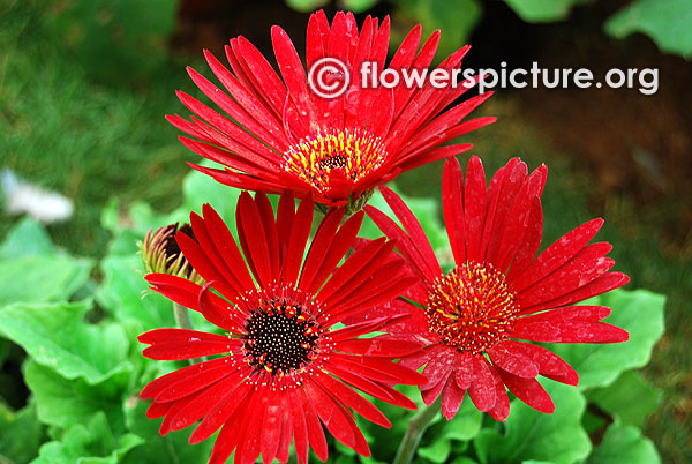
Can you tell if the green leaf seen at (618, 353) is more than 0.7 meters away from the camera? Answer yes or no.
no

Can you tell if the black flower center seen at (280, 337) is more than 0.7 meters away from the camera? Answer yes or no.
no

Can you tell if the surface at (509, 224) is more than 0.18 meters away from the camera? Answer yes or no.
yes

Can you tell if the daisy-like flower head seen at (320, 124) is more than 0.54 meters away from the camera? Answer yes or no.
no

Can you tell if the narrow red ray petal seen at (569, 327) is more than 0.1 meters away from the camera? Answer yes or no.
yes

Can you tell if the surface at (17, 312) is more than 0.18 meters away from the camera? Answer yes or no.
yes

